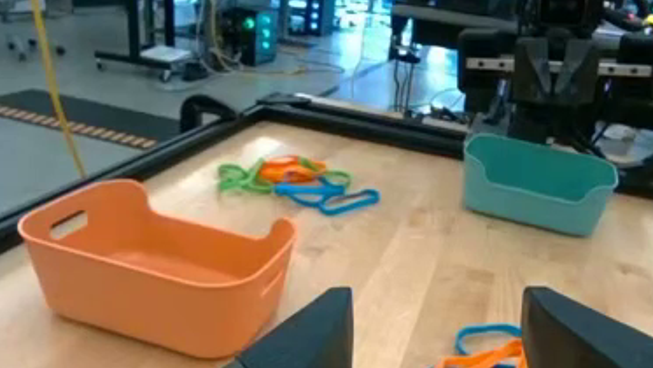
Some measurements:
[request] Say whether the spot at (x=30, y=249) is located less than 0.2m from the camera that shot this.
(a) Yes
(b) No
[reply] (b) No
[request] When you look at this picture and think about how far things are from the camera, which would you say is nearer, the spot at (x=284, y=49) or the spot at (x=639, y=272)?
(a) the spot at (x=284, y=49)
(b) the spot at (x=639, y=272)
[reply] (b) the spot at (x=639, y=272)
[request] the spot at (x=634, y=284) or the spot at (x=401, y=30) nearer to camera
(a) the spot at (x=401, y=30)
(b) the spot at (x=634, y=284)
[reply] (b) the spot at (x=634, y=284)
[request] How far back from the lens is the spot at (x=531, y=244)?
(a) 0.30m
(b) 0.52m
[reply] (b) 0.52m
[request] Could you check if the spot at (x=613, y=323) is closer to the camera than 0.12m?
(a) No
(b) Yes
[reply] (b) Yes
